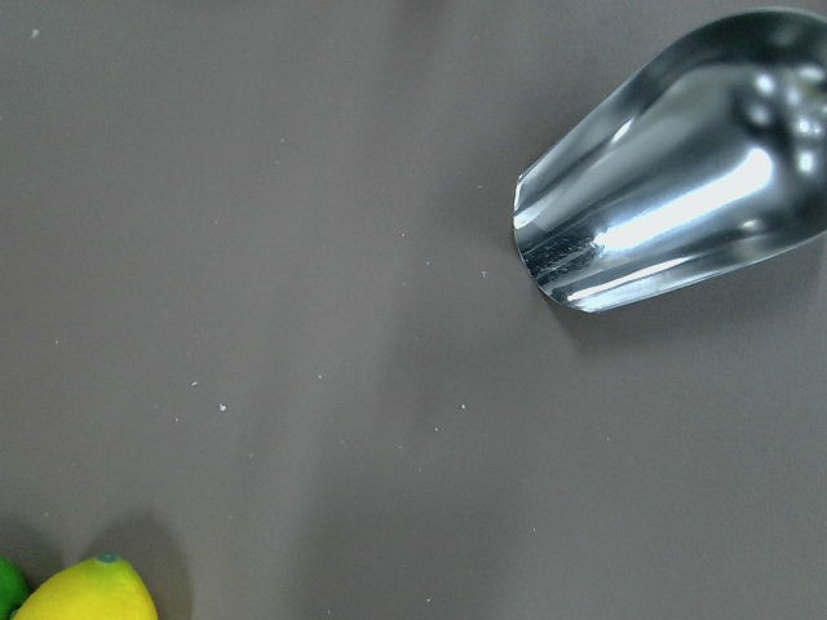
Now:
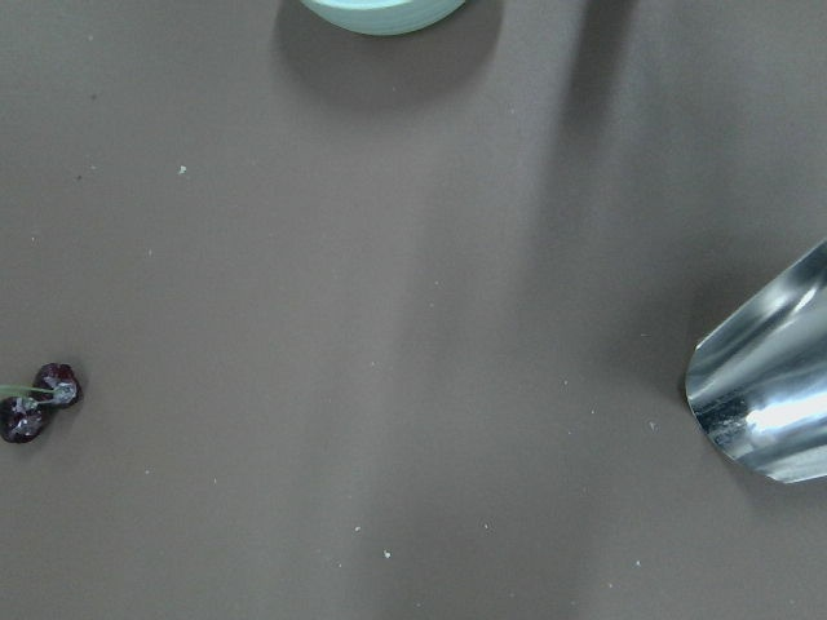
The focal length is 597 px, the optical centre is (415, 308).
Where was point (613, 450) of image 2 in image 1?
[445, 299]
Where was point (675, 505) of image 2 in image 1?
[502, 351]
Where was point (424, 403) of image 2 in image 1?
[265, 260]
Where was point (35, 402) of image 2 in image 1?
out of view
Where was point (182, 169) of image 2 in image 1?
[34, 34]
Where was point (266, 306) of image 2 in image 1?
[113, 169]
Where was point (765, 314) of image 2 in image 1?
[586, 151]
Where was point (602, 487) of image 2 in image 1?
[433, 336]
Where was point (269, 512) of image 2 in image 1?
[109, 372]
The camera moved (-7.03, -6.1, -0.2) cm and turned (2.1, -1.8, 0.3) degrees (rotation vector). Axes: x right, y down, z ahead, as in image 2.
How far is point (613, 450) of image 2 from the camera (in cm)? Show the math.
In image 1: (445, 299)
Lens distortion: small
With the camera's turn undone = (445, 299) rotated by (-2.1, 1.8, -0.3) degrees = (464, 321)
Shift in x = 464 - 613 = -149 px
Pixels from centre = 464 - 415 = 49 px
Depth = (focal length * move right - pixels from centre * move ahead) / shift = (597 * (-7.03) - 49 * (-0.2)) / (-149) = (-4196.91 - (-9.8)) / (-149) = -4187.11 / (-149) = 28.1 cm
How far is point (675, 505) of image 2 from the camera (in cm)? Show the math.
In image 1: (502, 351)
Lens distortion: small
With the camera's turn undone = (502, 351) rotated by (-2.1, 1.8, -0.3) degrees = (522, 373)
Shift in x = 522 - 675 = -153 px
Pixels from centre = 522 - 415 = 107 px
Depth = (focal length * move right - pixels from centre * move ahead) / shift = (597 * (-7.03) - 107 * (-0.2)) / (-153) = (-4196.91 - (-21.4)) / (-153) = -4175.51 / (-153) = 27.3 cm
